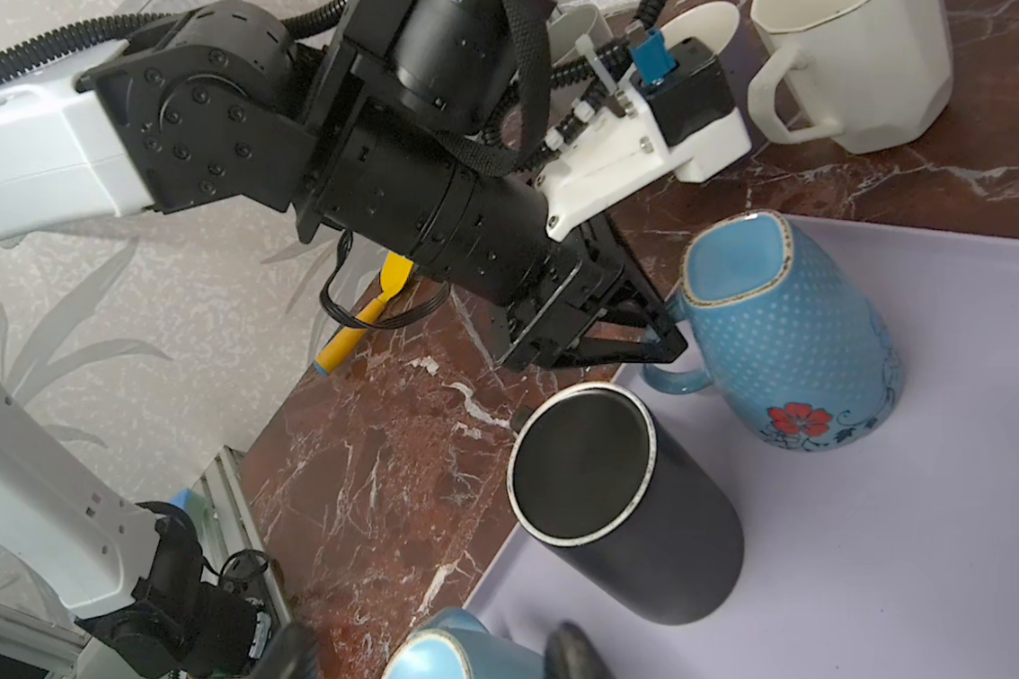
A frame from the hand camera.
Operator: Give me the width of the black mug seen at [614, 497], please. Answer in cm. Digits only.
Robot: 7
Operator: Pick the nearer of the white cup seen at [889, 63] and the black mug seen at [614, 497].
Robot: black mug
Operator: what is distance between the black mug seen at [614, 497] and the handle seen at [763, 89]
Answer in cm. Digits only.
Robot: 23
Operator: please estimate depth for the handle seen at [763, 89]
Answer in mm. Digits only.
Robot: 342
